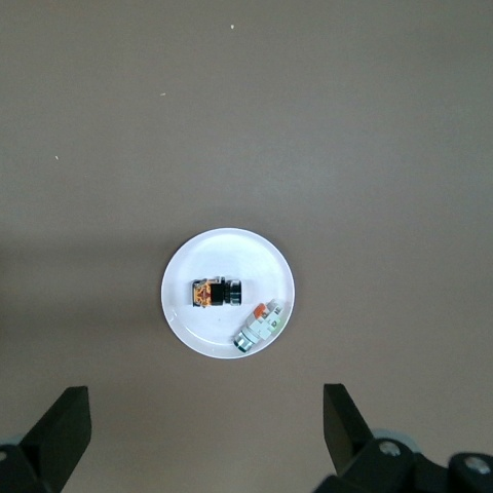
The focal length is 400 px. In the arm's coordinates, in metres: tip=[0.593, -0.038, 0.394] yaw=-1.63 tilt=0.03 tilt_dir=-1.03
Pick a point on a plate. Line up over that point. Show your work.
Plate: pixel (230, 257)
Where the gripper would land: (214, 263)
Error right in the image ≈ 0.023 m
Error up in the image ≈ 0.007 m
Image right, in the arm's axes = (cos(yaw), sin(yaw)) = (cos(-1.63), sin(-1.63)) = (-0.059, -0.998)
Image up, in the arm's axes = (-sin(yaw), cos(yaw)) = (0.998, -0.059)
Move = error right × image right + error up × image up = 0.023 × (-0.059, -0.998) + 0.007 × (0.998, -0.059) = (0.006, -0.023) m
Goal = tip + move = (0.593, -0.038) + (0.006, -0.023) = (0.599, -0.061) m
Distance to move = √(0.006² + (-0.023)²) = 0.024 m
Lined up before the move (within 0.02 m)? 0.024 ≥ 0.02, so no
